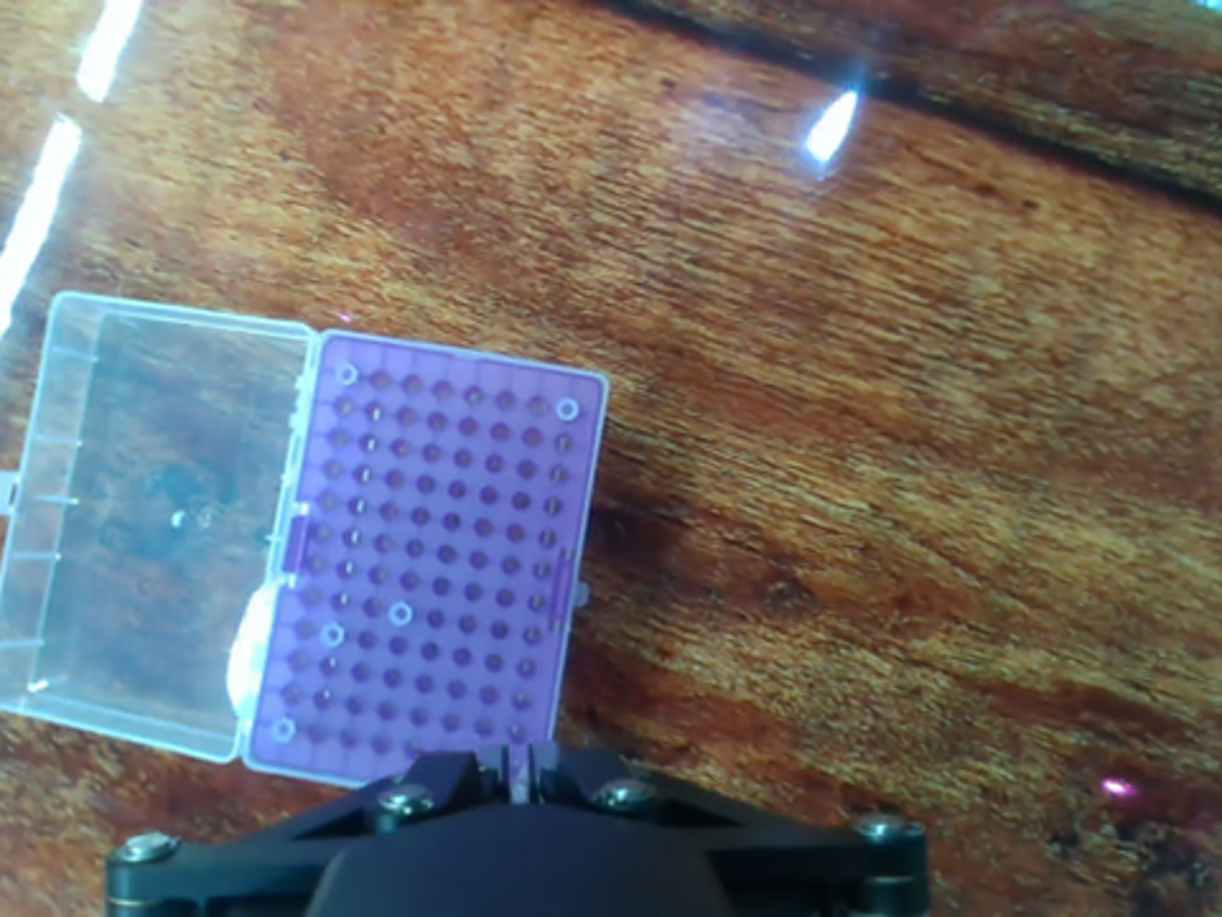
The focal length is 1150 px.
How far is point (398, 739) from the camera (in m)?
0.313
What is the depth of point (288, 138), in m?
0.373
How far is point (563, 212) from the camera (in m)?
0.367
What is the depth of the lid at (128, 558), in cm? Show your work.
True span ≈ 13.2 cm
Edges: (97, 730), (175, 309)
Span in the image = sqrt((175 - 97)^2 + (730 - 309)^2) = 428 px
Depth = focal length * true span / span in the image = 1150 * 13.2 / 428 = 35.5 cm
